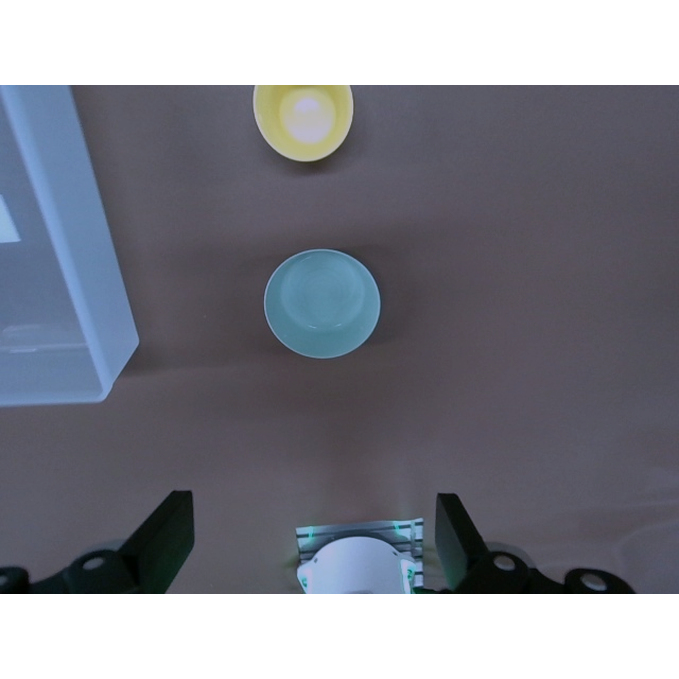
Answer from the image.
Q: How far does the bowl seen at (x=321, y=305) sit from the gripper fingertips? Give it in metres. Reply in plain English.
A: The fingertips are 0.332 metres from the bowl seen at (x=321, y=305).
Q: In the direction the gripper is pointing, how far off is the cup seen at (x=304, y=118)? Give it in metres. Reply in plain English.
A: 0.244 metres forward.
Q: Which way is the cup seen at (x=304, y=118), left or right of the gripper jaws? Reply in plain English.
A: Should be left.
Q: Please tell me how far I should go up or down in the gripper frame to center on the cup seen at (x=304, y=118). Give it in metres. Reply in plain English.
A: Just 0.254 metres up.
